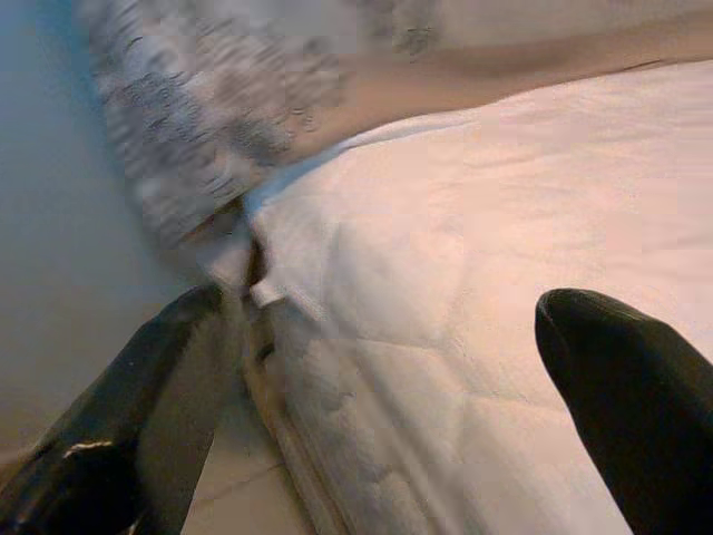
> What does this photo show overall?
A wrist or gripper camera looks down at the corner of a bed with a white quilted mattress. Fabric with a grey and beige pattern lies across the top, and a pale floor is visible on the left. Two dark gripper fingers reach in from the lower left and lower right.
> How far from the camera would you say the spot at (x=460, y=357) is?
~10.5 inches
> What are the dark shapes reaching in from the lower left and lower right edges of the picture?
Gripper fingers
> Depth reading at the spot at (x=509, y=435)?
~9.0 inches
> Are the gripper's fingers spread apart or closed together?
The gripper's fingers are spread apart.
> Does the white quilted mattress at (x=468, y=278) sit beyond the 7 inches mark from the camera?
yes
> Range to the spot at (x=408, y=67)?
~19.4 inches
